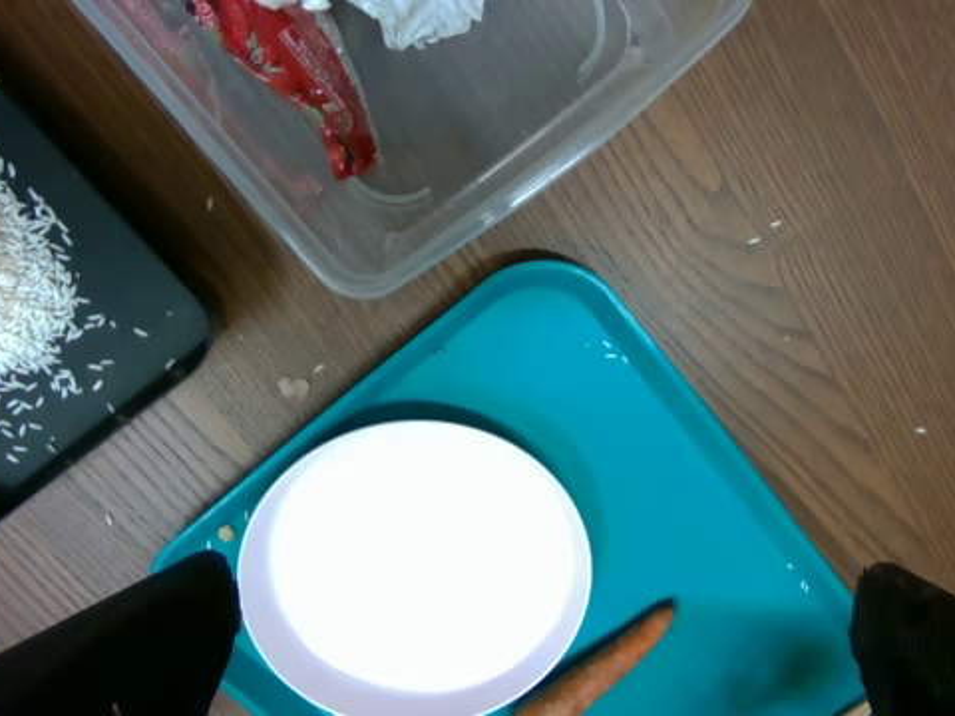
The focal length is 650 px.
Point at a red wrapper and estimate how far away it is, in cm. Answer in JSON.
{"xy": [287, 46], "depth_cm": 26.2}
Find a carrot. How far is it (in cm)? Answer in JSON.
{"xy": [595, 683], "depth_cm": 37.9}
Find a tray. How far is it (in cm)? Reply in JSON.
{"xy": [538, 366], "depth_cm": 34.6}
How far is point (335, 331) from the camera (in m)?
0.330
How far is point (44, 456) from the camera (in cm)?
32.3
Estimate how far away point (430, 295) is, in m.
0.332
